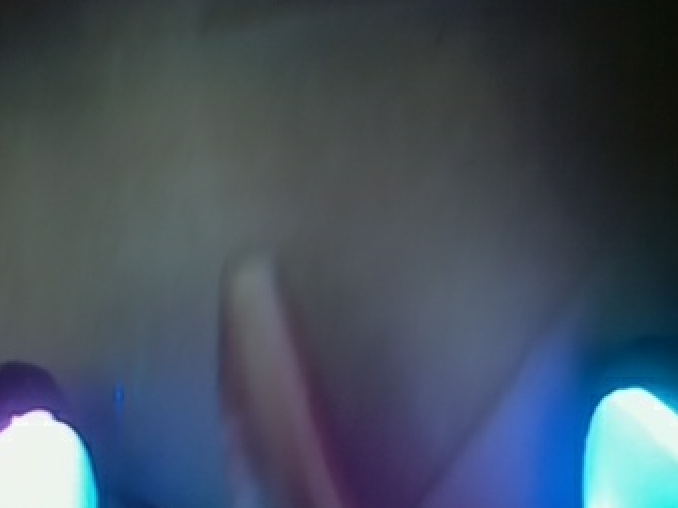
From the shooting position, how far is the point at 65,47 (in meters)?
0.078

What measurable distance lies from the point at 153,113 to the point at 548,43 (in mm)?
47

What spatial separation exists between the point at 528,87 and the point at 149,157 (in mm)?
44

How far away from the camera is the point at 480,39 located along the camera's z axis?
0.074 metres

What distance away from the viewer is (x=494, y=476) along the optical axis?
0.071m

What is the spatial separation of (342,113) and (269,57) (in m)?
0.011

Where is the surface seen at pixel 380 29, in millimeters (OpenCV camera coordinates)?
(5, -26, 75)

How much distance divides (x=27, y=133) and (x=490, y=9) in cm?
5.7

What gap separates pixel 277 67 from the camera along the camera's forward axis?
7.6cm

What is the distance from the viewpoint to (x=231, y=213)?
7.5 cm

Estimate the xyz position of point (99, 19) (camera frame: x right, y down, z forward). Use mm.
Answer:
(-30, -29, 78)

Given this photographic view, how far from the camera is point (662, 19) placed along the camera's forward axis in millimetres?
73

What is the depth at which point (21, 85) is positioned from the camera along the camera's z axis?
0.255 ft

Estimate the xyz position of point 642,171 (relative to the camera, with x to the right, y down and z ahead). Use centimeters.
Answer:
(3.3, -0.9, 7.2)

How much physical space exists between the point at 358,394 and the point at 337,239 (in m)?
0.016

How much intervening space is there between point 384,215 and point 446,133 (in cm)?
1.2

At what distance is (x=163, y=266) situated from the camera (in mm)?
75

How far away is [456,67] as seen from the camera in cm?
7.4
